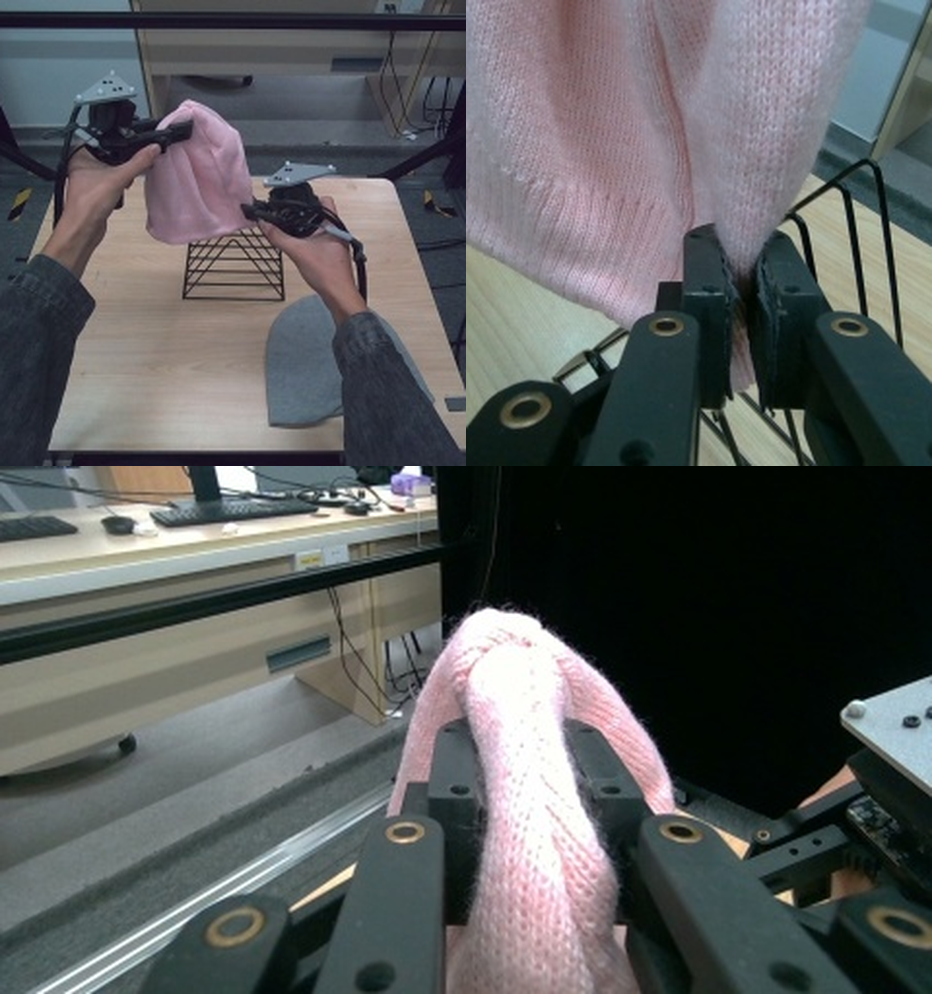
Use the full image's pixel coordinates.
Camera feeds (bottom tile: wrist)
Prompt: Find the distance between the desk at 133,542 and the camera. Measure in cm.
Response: Maybe 108.0 cm.

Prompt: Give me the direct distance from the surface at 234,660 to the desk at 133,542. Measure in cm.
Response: Roughly 34.9 cm in a straight line.

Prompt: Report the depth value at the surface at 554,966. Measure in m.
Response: I'd estimate 0.070 m.

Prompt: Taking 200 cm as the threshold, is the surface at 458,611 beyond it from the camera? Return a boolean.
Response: False

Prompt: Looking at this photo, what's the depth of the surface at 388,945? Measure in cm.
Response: It's 5.2 cm away.

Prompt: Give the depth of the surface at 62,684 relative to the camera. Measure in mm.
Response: Close to 1032 mm.

